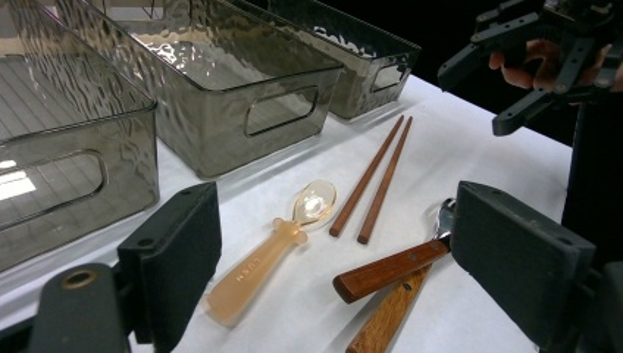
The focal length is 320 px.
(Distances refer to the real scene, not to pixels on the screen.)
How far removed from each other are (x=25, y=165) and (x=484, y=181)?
383 mm

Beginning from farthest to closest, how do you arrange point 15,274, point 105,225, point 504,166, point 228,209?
point 504,166 → point 228,209 → point 105,225 → point 15,274

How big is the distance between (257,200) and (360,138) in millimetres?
159

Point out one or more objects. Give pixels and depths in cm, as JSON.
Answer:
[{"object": "amber plastic spoon", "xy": [271, 250], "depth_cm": 20.6}]

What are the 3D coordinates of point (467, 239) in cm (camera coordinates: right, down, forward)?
(4.3, 1.7, 8.8)

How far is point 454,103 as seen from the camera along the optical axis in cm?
51.9

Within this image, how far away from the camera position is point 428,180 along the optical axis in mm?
327

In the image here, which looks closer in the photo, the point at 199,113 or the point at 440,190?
the point at 199,113

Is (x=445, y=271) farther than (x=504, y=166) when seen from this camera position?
No

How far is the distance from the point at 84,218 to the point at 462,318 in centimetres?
23.9

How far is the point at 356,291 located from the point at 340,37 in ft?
1.415

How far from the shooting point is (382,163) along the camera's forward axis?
33.0cm

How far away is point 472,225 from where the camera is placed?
86mm

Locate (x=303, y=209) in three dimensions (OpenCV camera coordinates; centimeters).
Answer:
(-0.6, 2.6, 25.0)

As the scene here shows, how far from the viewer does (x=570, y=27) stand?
0.243 meters

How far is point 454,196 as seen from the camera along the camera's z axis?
1.038ft

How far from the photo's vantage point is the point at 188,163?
0.251 meters

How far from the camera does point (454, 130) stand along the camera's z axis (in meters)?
0.438
